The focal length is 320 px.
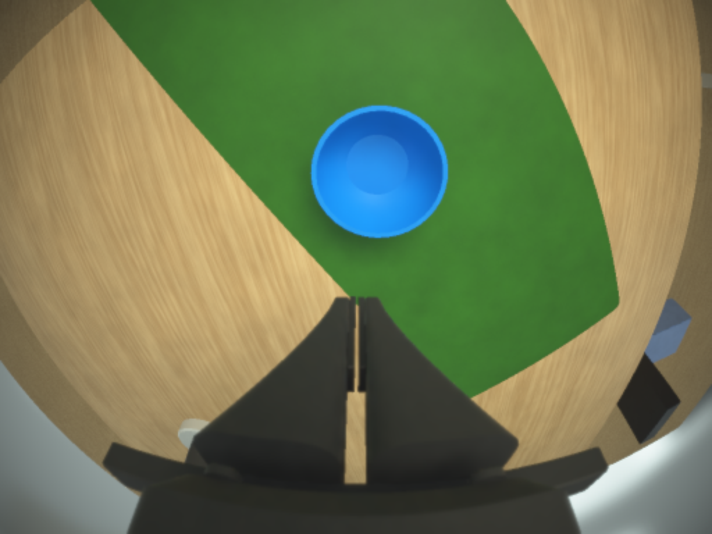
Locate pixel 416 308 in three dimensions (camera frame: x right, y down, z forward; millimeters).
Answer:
(53, 36, 277)

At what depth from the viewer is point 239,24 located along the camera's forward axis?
164mm

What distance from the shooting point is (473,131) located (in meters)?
0.202

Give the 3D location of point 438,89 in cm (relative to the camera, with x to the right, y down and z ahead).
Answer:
(5.6, -12.0, 18.9)

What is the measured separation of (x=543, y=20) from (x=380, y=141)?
16.0 cm

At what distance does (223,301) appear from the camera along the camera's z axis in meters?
0.274

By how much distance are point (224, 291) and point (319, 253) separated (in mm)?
96

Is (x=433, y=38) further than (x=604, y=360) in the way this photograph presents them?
No

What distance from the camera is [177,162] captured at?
0.694ft

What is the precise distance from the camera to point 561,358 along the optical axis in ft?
1.042

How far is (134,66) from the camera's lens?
17.0 centimetres

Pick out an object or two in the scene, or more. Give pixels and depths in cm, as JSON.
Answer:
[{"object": "bowl", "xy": [378, 171], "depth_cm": 21.5}]

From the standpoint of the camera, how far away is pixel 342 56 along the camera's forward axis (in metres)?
0.179

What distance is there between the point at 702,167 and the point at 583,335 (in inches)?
79.58

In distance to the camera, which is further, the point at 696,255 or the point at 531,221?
the point at 696,255

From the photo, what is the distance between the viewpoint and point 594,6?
0.462ft

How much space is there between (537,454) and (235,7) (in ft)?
2.367

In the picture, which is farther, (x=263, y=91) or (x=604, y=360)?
(x=604, y=360)
